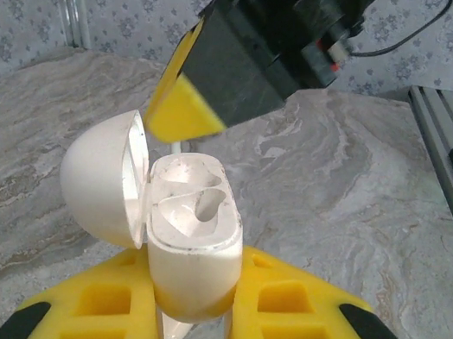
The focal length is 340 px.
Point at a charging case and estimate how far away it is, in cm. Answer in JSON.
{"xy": [193, 232], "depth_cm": 7.2}
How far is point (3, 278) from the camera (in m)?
0.297
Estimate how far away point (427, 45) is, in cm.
59.1
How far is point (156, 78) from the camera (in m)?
0.628
